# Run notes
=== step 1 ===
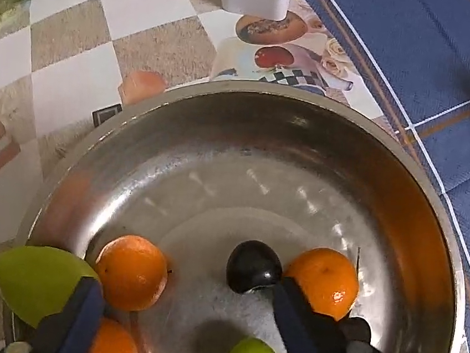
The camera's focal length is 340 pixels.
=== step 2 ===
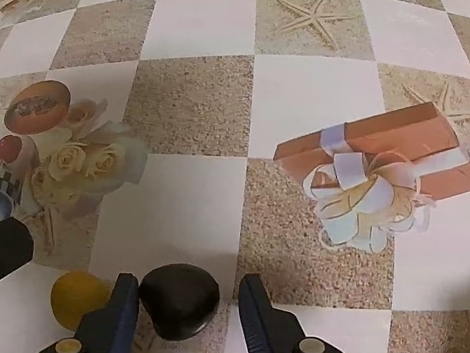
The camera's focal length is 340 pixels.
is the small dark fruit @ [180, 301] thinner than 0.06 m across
Yep.
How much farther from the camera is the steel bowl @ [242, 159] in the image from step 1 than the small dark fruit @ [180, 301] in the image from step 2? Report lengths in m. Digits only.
0.073
